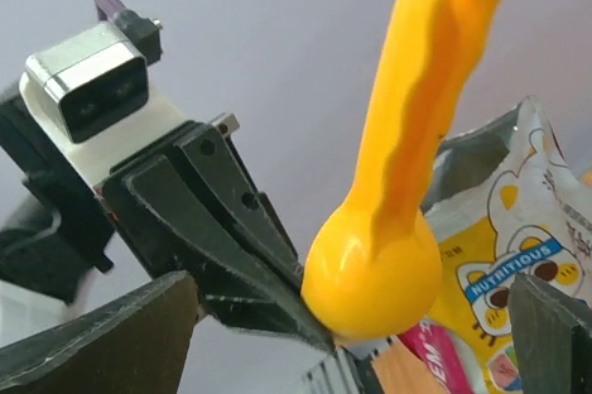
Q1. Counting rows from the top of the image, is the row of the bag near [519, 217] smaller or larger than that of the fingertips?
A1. smaller

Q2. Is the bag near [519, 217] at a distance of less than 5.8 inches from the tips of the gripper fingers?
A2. no

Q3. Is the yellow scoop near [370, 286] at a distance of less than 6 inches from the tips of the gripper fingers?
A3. yes

